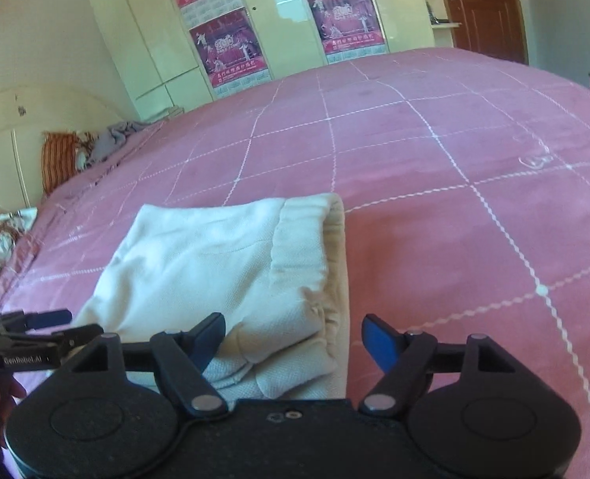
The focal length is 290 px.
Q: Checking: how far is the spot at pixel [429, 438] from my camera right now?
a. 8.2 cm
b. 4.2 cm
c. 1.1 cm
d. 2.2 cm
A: b. 4.2 cm
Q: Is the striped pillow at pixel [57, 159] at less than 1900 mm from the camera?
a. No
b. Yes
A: b. Yes
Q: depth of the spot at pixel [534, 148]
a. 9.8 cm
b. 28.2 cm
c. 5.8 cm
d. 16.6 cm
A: b. 28.2 cm
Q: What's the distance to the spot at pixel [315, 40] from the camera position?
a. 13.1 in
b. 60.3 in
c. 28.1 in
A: b. 60.3 in
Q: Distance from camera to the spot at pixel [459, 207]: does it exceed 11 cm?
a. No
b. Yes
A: b. Yes
